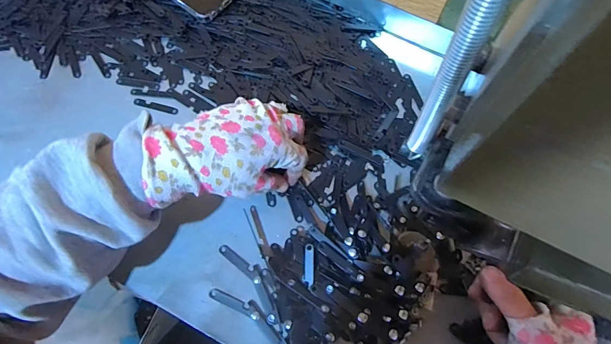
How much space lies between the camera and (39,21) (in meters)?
0.466

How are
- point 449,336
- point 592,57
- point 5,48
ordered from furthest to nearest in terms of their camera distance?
1. point 5,48
2. point 449,336
3. point 592,57

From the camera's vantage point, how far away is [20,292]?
0.258 metres

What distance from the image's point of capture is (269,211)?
37.6 cm

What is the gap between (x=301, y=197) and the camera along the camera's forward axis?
1.251ft

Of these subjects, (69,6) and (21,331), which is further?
(69,6)

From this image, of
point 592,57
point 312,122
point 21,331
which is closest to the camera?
point 592,57

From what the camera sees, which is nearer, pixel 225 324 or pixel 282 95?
pixel 225 324

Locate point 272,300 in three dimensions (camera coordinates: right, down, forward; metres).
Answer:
(-0.030, 0.119, 0.340)

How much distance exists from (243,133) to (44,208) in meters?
0.146

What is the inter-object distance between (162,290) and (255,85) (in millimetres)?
235

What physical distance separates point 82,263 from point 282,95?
0.250 meters

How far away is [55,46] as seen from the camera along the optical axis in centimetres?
45.4

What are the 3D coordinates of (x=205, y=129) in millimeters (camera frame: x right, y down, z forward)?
(-81, -34, 300)

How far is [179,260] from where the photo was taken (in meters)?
0.357

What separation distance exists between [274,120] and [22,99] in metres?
0.306

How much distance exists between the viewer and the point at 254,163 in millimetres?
304

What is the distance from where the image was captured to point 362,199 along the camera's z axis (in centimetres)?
38.0

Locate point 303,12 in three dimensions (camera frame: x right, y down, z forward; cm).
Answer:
(-0.2, -19.7, 46.2)

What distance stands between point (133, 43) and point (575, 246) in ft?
1.587

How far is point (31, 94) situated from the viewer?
1.396ft

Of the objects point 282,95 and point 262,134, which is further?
point 282,95

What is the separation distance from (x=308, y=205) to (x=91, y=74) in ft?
0.986
